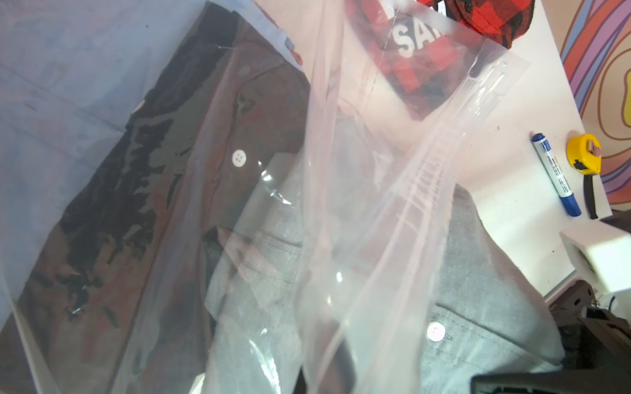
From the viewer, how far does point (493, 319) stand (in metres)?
0.18

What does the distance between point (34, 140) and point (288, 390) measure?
0.864 ft

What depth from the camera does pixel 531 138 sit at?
395mm

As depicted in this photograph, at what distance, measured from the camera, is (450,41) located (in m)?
0.34

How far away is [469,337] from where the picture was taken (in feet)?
0.57

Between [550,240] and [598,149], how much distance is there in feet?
0.57

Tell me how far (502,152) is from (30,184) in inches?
21.31

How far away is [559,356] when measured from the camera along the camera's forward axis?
0.17 m

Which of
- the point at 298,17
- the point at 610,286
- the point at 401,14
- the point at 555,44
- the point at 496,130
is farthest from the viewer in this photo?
the point at 555,44

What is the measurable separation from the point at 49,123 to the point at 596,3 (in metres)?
0.80

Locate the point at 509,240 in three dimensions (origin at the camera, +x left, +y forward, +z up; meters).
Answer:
(-0.291, 0.361, -0.062)

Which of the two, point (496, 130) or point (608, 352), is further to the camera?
point (496, 130)

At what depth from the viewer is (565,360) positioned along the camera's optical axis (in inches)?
6.68

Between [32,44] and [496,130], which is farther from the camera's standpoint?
[496,130]

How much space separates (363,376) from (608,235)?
169 millimetres

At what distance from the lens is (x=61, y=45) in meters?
0.22

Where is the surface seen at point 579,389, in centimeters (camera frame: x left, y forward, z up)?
(-15.5, 13.9, -10.6)

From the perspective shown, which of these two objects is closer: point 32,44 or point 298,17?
point 32,44

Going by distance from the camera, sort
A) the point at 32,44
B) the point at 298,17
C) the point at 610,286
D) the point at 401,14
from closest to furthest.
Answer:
the point at 610,286
the point at 32,44
the point at 298,17
the point at 401,14

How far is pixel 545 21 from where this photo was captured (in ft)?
1.44

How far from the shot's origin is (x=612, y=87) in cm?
43.6

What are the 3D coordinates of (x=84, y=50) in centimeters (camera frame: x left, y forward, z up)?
(20.0, 22.0, 11.9)

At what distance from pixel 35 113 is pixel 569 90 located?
0.74 meters
